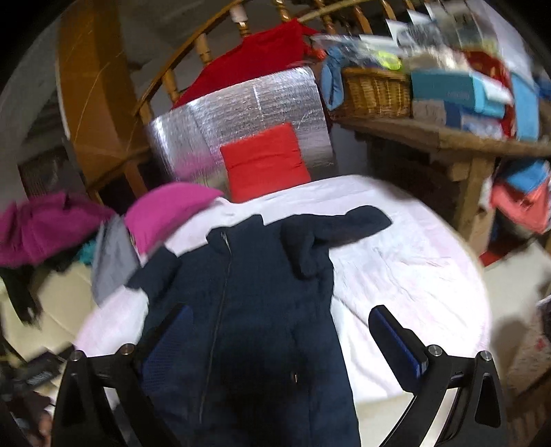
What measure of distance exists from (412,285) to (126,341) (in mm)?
728

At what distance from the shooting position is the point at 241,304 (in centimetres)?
43.4

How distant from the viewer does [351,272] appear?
17.55 inches

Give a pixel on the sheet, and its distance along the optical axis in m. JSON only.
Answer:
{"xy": [413, 261], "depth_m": 0.417}

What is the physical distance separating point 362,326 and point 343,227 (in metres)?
0.264

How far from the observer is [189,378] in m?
0.310

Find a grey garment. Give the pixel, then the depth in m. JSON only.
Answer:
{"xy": [114, 261], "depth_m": 0.681}

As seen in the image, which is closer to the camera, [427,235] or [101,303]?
[427,235]

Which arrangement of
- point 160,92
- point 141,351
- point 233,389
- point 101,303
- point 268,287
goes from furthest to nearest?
point 160,92 > point 101,303 > point 268,287 > point 233,389 > point 141,351

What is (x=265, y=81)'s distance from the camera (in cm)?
84.0

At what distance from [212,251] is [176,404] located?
0.450 metres

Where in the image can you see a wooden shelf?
(447, 137)

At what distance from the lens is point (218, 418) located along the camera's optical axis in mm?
232

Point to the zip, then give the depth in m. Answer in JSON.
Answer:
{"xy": [216, 326], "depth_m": 0.404}

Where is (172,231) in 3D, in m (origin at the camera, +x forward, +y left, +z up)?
(0.753, 0.413, 0.037)

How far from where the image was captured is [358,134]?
101.7cm

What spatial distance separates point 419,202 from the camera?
0.604 m

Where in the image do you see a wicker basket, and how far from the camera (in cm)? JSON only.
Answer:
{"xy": [375, 93], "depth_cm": 55.5}

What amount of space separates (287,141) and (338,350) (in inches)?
37.87

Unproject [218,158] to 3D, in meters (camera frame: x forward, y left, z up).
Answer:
(1.075, 0.332, 0.457)

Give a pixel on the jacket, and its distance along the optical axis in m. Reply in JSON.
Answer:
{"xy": [258, 309], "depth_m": 0.411}

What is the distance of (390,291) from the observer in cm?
37.7

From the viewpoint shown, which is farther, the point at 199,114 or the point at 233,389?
the point at 199,114
